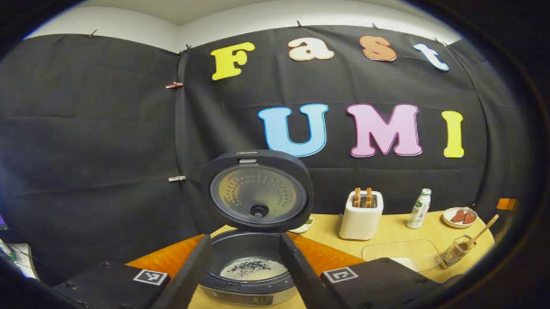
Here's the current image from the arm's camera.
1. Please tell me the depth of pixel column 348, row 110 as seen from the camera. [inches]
32 inches.
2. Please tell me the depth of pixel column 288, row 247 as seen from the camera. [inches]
5 inches.
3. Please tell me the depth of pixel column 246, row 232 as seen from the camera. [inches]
17 inches.
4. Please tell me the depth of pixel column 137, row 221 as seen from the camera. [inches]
30 inches.
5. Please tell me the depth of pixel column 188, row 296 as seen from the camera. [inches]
3 inches.
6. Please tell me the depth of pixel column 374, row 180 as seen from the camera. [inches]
32 inches.
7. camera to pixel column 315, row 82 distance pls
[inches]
33 inches.
